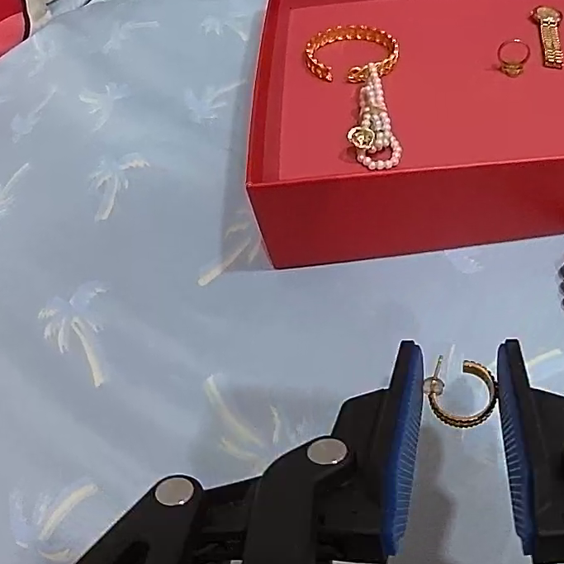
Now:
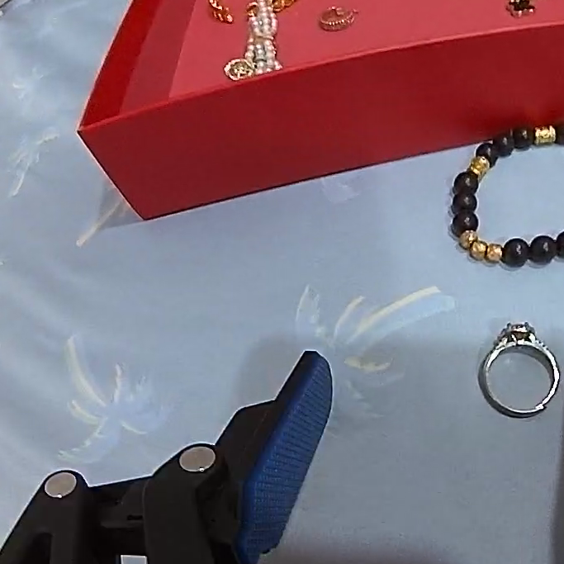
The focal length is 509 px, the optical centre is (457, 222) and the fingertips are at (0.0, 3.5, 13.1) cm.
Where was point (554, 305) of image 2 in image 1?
out of view
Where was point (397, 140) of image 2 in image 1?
[509, 226]
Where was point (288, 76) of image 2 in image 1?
[428, 172]
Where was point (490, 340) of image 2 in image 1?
out of view
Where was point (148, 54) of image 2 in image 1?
[269, 109]
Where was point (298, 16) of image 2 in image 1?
[397, 87]
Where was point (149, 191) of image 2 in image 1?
[289, 245]
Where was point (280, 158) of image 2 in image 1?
[411, 232]
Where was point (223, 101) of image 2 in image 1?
[372, 184]
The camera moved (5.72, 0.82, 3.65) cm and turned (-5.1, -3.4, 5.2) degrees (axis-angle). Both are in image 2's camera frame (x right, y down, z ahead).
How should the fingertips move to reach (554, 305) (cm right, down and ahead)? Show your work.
Same point in image 1: out of view, so can't triangulate
Estimated depth ≈ 14.1 cm
Right of the camera = (x - centre x) * depth / focal length = (554 - 457) * 14.1 / 509 = 2.7 cm
Down from the camera = (y - centre y) * depth / focal length = (305 - 222) * 14.1 / 509 = 2.3 cm
From the fingertips = (right, down, depth) - fingertips = (2.7, 2.3, 14.1) - (0.0, 3.5, 13.1) = (2.7, -1.2, 1.0) cm
Between the fingers? maybe
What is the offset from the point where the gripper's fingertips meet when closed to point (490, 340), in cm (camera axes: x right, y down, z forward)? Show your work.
Same point in image 1: out of view, so can't triangulate
Estimated depth ≈ 13.5 cm
Right of the camera = (x - centre x) * depth / focal length = (490 - 457) * 13.5 / 509 = 0.9 cm
Down from the camera = (y - centre y) * depth / focal length = (340 - 222) * 13.5 / 509 = 3.1 cm
From the fingertips = (right, down, depth) - fingertips = (0.9, 3.1, 13.5) - (0.0, 3.5, 13.1) = (0.9, -0.4, 0.4) cm
Between the fingers? yes
